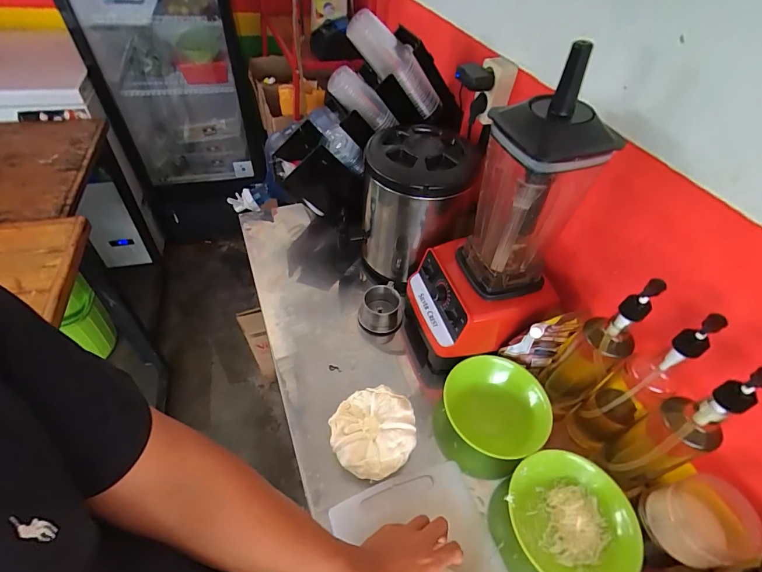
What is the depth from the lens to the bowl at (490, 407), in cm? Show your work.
Opposite edges: (443, 407), (551, 407)
Real size across the line of sight ≈ 18.0 cm
Apparent size = 551 - 443 = 108 px
Focal length ≈ 380 px
Distance = focal length * real size / apparent size = 380 * 18.0 / 108 = 63.3 cm
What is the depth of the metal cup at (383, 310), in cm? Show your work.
Opposite edges: (380, 284), (380, 335)
Real size across the line of sight ≈ 10.3 cm
Apparent size = 335 - 284 = 51 px
Distance = focal length * real size / apparent size = 380 * 10.3 / 51 = 76.7 cm
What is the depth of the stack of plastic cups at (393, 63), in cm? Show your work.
Opposite edges: (348, 22), (440, 104)
Real size across the line of sight ≈ 25.3 cm
Apparent size = sqrt((440 - 348)^2 + (104 - 22)^2) = 123 px
Distance = focal length * real size / apparent size = 380 * 25.3 / 123 = 78.2 cm
